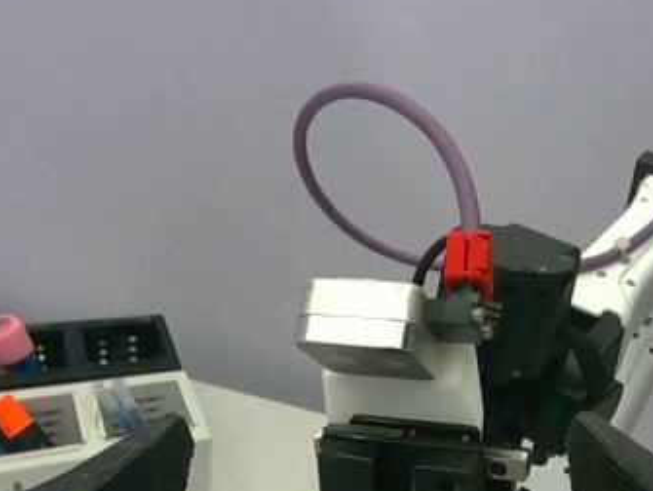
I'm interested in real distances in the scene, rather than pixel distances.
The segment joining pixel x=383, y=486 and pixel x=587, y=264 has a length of 23.8 cm.
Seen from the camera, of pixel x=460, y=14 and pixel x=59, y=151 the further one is pixel x=59, y=151.
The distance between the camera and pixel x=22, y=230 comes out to 103.3 cm.
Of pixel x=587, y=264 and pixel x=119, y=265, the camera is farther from pixel x=119, y=265.
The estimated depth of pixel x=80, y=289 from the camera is 103.7 cm.
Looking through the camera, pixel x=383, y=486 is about 26.7 cm away.
